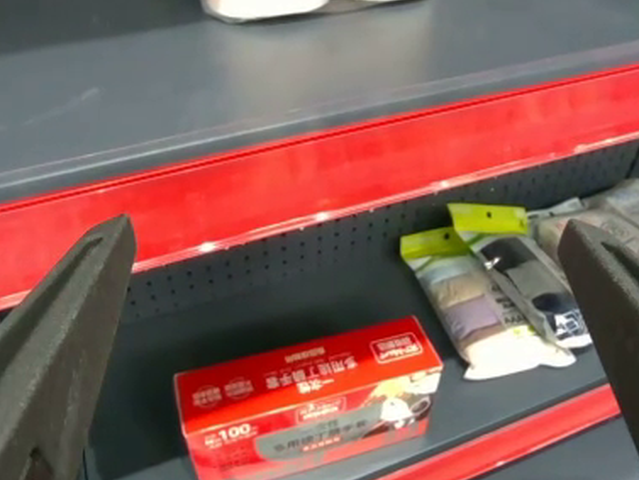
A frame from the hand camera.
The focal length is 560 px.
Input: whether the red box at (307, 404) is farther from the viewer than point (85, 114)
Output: Yes
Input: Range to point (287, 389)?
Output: About 0.500 m from the camera.
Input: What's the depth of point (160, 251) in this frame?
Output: Somewhere near 0.243 m.
